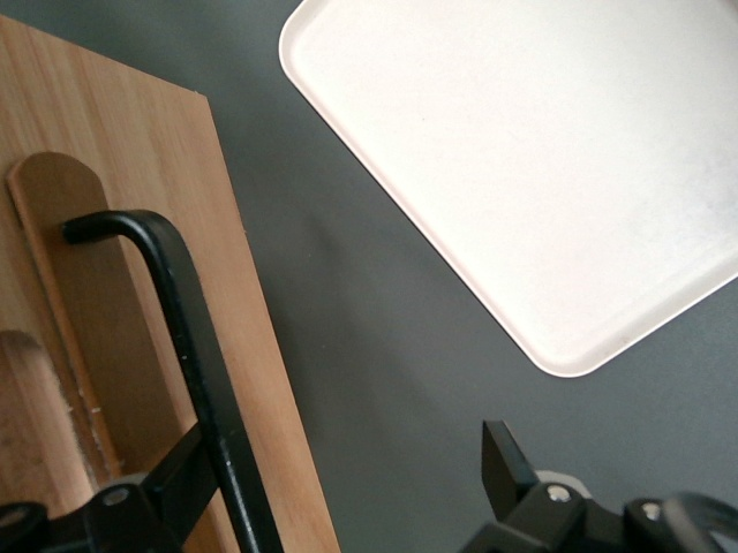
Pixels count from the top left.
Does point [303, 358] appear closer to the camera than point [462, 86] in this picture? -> no
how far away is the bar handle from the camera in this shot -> 4.9 inches
